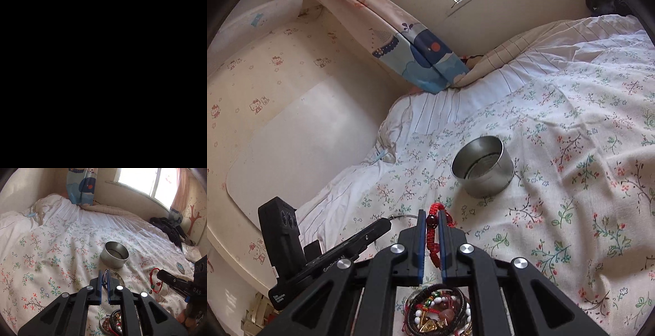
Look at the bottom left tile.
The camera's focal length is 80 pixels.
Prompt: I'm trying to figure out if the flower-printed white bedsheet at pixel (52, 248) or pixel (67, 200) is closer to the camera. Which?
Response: flower-printed white bedsheet at pixel (52, 248)

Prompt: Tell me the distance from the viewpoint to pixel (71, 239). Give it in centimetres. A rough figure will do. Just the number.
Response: 35

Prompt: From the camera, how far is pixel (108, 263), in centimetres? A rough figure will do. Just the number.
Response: 27

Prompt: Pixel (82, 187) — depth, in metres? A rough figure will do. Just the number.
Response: 0.62

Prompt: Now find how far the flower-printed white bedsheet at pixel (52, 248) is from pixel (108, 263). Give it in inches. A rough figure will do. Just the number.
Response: 8

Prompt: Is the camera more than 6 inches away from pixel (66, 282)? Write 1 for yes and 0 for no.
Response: 1

